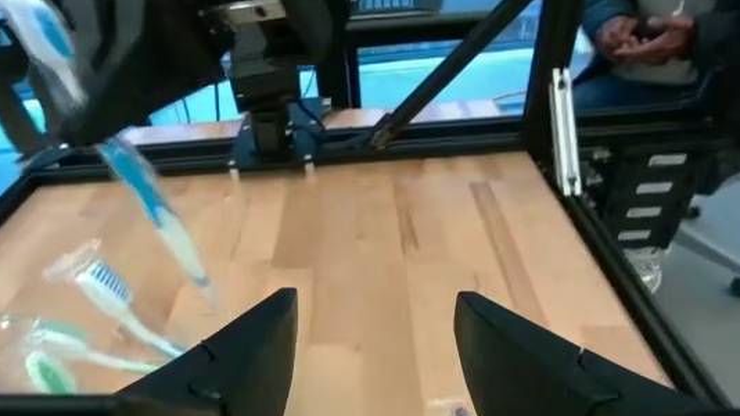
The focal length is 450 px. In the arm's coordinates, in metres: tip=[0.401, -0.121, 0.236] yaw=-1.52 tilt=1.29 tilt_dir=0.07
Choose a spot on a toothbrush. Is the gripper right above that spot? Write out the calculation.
Toothbrush: at (100, 282)
Where the gripper would land: below the picture
Offset right in the picture ~ -0.130 m
Offset up in the picture ~ 0.085 m
Picture right, in the arm's axes = (cos(yaw), sin(yaw)) = (cos(-1.52), sin(-1.52)) = (0.051, -0.999)
Picture up, in the arm's axes = (-sin(yaw), cos(yaw)) = (0.999, 0.051)
Move = offset right * picture right + offset up * picture up = -0.130 * (0.051, -0.999) + 0.085 * (0.999, 0.051) = (0.078, 0.134) m
Goal = tip + move = (0.401, -0.121) + (0.078, 0.134) = (0.479, 0.013) m
Length of the move = sqrt(0.078**2 + 0.134**2) = 0.155 m
Lined up (within 0.02 m)? 0.155 >= 0.02, so no
